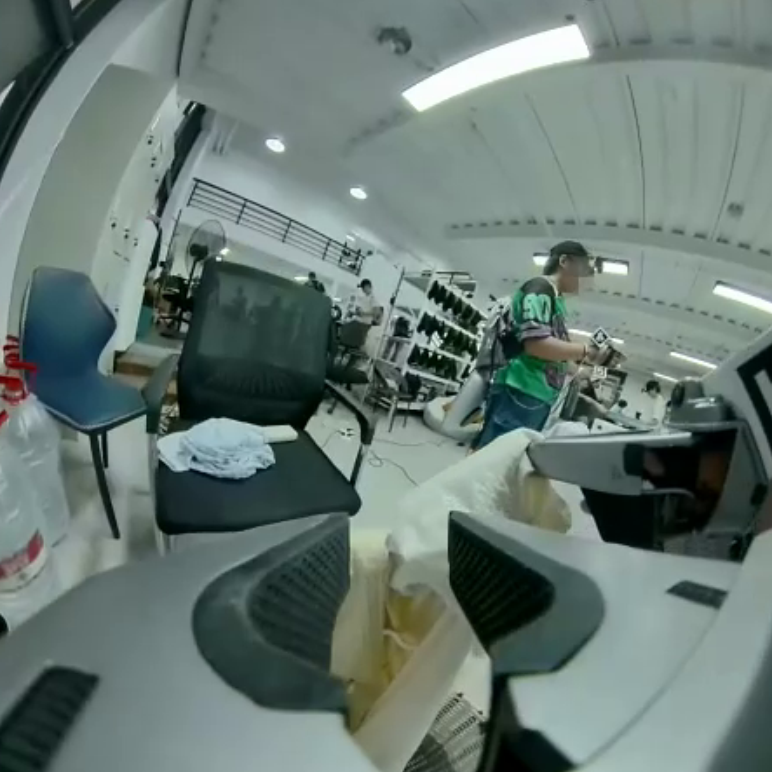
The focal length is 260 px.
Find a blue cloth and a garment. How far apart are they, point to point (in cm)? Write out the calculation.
Blue cloth: at (509, 408), depth ≈ 114.6 cm
Garment: at (537, 304), depth ≈ 104.2 cm
Offset in the image plane ≈ 47.1 cm
Depth offset = 114.6 − 104.2 = 10.4 cm
Distance = √(offset in the image plane² + depth offset²) = √(47.1² + 10.4²) = 48.2 cm
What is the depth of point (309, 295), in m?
0.939
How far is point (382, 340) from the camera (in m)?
3.574
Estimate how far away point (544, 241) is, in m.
2.822
